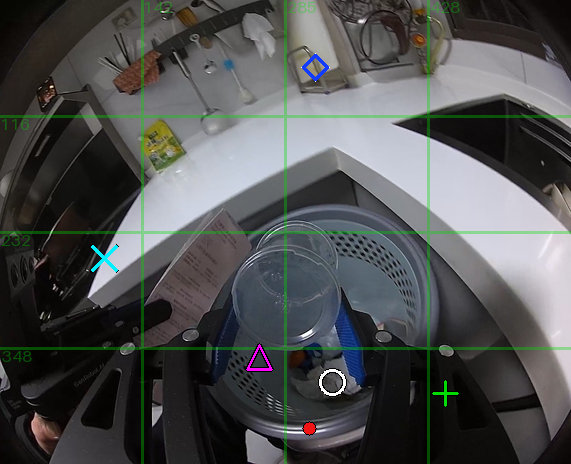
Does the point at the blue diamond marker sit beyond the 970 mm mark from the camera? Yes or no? no
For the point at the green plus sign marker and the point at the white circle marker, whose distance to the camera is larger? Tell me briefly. The farther one is the point at the white circle marker.
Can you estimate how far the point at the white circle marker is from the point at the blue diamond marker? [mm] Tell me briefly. ~731 mm
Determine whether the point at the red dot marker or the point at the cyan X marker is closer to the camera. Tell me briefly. That would be the point at the red dot marker.
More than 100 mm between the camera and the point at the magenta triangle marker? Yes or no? yes
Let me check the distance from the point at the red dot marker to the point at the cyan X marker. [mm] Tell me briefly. I'd say 501 mm.
